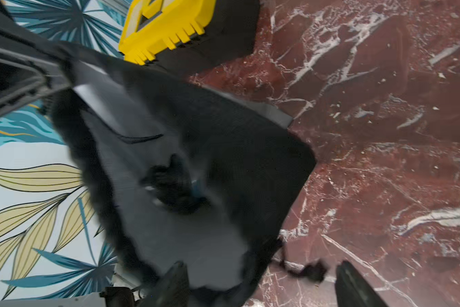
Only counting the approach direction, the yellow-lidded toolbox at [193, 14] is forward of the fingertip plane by four hundred two millimetres.
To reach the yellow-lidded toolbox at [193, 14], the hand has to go left.
